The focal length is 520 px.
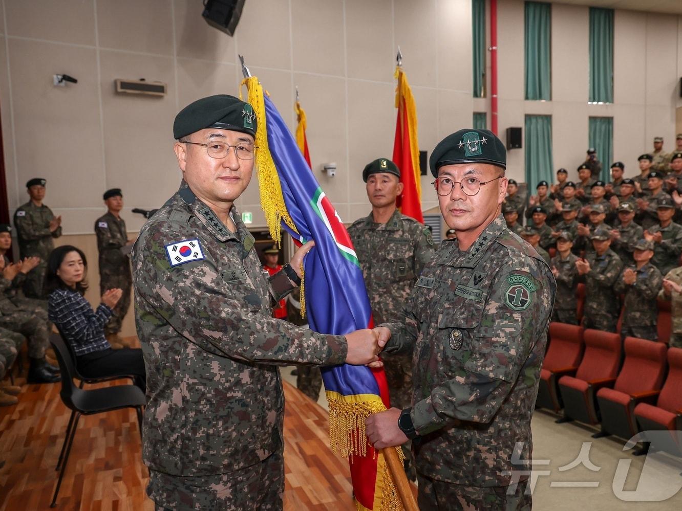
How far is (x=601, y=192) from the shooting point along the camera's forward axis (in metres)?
8.05

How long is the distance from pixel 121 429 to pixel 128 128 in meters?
4.68

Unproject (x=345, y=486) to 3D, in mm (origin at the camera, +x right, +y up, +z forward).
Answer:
(27, -1375, 3098)

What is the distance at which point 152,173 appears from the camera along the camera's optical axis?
7.43 m

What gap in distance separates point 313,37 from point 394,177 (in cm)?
594

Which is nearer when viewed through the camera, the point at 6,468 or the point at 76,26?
the point at 6,468

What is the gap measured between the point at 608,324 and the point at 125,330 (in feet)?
19.7

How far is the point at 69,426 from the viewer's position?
3.14m

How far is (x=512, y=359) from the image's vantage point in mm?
1481

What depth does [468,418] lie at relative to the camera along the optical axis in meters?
1.50

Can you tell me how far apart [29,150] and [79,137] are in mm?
608

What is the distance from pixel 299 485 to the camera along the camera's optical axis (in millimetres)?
3106

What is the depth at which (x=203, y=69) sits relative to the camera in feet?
25.4

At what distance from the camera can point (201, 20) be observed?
303 inches

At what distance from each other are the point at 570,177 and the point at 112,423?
1077 cm

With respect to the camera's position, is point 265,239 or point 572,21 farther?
point 572,21

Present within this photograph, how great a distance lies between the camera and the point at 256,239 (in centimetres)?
834

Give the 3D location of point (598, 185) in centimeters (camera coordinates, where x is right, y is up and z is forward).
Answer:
(401, 109, 806)

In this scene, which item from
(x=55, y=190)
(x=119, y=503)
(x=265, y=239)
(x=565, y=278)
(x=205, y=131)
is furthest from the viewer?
(x=265, y=239)

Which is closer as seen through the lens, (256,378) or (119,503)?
(256,378)

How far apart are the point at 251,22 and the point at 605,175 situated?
28.3ft

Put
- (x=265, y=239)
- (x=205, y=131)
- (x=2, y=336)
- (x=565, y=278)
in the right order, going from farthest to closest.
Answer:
(x=265, y=239)
(x=565, y=278)
(x=2, y=336)
(x=205, y=131)

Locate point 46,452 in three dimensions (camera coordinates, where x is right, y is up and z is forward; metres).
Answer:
(-2.03, -1.36, 3.61)
